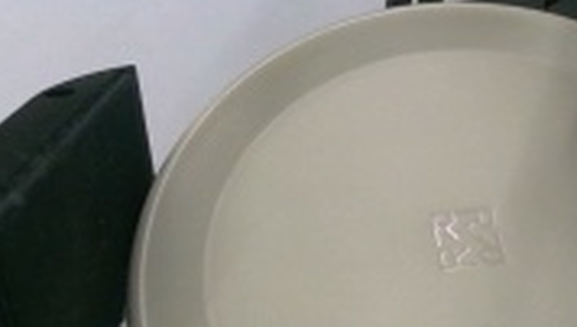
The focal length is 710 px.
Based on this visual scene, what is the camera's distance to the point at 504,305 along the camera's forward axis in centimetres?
7.7

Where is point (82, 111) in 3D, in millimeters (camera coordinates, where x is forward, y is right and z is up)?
(86, -23, 6)

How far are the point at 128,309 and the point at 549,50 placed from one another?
0.062 m

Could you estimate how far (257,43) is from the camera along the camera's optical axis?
0.320 meters

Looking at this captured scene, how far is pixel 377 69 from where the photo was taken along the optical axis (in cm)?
9.4

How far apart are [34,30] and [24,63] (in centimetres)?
1.9

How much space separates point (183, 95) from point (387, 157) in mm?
228

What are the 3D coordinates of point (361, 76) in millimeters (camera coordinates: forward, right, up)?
(94, 10, 12)

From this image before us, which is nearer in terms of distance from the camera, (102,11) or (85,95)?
(85,95)

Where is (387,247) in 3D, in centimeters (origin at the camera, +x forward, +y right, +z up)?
(8.3, 1.2, -1.0)

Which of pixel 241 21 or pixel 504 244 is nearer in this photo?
pixel 504 244

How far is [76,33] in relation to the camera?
1.101 feet

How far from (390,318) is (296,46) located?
0.039m

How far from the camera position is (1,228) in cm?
7.0

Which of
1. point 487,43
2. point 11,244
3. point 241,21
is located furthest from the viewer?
point 241,21

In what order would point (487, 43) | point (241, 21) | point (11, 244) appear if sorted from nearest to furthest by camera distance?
point (11, 244) < point (487, 43) < point (241, 21)

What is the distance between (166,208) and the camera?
0.293ft

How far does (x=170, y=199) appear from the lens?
3.53 inches

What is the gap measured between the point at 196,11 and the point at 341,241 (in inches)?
10.54

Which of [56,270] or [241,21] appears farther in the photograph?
[241,21]

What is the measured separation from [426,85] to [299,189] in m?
0.022

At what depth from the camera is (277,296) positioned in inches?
3.23

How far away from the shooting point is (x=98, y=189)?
0.087 metres
